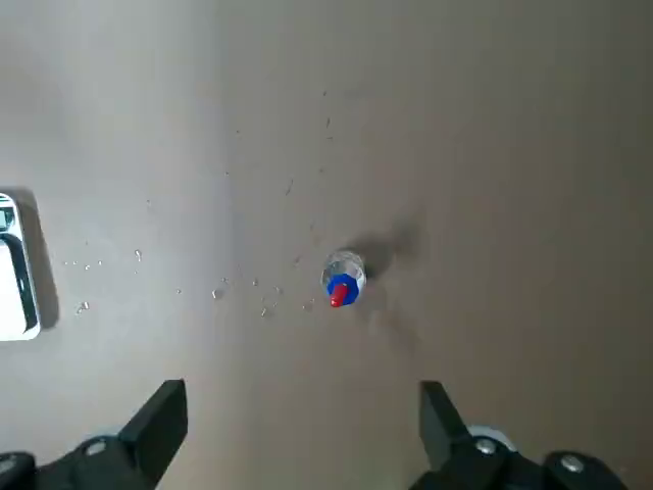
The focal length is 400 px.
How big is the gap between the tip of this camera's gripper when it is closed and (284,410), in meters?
0.47

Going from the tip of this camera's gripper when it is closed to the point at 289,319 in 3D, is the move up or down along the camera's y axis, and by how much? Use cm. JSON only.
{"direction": "down", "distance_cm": 4.7}

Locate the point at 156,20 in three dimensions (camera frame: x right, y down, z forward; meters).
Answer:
(-0.214, -0.282, 0.490)

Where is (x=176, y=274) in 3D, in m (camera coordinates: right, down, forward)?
(-0.211, 0.038, 0.548)

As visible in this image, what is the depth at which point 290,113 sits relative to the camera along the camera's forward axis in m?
0.50

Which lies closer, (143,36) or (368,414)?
(143,36)

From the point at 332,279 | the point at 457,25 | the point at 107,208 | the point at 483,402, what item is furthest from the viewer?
the point at 483,402

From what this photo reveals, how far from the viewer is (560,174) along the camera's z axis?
507mm

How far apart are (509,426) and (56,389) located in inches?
26.58

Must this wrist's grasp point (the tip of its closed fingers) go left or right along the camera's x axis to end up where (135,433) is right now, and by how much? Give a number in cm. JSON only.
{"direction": "left", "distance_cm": 4.4}

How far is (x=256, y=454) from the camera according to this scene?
596 mm

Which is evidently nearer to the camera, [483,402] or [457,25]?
[457,25]

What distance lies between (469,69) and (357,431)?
52.0 centimetres

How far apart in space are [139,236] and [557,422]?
653 millimetres

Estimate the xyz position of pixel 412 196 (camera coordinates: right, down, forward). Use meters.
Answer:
(0.111, -0.066, 0.518)

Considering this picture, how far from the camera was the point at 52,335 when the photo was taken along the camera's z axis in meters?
0.57

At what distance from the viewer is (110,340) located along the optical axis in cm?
57.0

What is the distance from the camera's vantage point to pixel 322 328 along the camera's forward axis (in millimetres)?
556

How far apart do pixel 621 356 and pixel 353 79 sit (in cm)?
53.0

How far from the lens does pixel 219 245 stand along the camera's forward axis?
0.54 m

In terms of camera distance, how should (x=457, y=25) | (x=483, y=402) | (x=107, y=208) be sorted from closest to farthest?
(x=457, y=25) < (x=107, y=208) < (x=483, y=402)

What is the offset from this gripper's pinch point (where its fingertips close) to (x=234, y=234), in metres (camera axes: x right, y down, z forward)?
(-0.118, -0.071, 0.380)

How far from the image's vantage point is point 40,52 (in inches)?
19.73

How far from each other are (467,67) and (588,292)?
1.118 ft

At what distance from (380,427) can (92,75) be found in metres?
0.62

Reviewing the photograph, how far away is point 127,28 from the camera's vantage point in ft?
1.61
